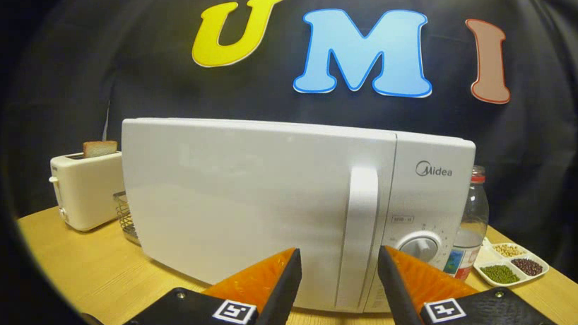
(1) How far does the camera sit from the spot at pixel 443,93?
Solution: 17.2 in
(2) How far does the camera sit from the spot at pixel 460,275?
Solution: 7.2 in
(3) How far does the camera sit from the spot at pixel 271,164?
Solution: 7.1 in
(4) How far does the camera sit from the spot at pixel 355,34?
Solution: 19.1 in
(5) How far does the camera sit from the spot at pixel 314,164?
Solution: 6.8 in
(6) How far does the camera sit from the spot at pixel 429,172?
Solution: 6.0 in
